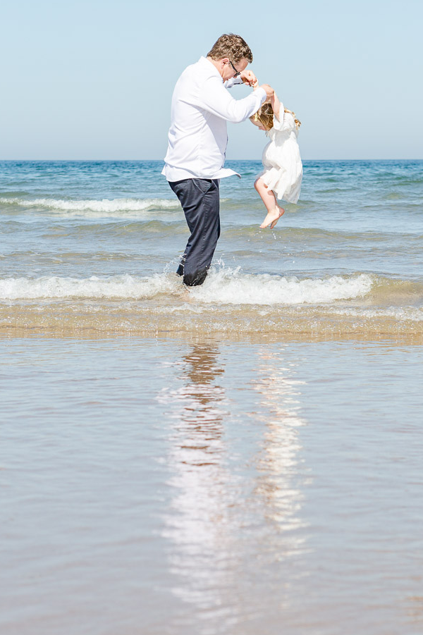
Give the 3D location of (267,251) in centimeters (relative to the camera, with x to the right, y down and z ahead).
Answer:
(68, -80, 1054)

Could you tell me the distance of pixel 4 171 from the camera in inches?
1739

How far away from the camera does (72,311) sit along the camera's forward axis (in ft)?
21.4

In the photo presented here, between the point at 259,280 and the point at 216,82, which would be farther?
the point at 259,280

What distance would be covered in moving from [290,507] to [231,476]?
343 mm

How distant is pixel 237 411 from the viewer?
3726 mm

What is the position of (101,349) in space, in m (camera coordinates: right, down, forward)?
(-0.67, 0.20, 5.29)

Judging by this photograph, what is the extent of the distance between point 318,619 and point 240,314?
458 centimetres

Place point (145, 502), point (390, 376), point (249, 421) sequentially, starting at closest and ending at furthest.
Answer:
1. point (145, 502)
2. point (249, 421)
3. point (390, 376)

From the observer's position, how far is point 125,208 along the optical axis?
1939 centimetres

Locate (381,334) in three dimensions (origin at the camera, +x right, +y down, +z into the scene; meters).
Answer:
(1.15, 0.11, 5.85)

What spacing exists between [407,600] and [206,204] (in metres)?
4.66

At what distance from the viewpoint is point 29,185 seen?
26445 millimetres

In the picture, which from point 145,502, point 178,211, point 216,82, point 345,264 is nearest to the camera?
point 145,502

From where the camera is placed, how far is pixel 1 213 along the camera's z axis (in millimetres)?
18367

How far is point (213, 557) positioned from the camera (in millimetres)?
2200

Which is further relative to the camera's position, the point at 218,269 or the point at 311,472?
the point at 218,269

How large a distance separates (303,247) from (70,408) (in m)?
7.42

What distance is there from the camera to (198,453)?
311 centimetres

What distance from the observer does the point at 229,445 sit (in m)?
3.21

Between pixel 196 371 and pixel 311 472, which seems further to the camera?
pixel 196 371

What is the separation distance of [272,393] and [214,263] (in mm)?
5232

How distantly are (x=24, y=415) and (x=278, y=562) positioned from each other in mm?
1772
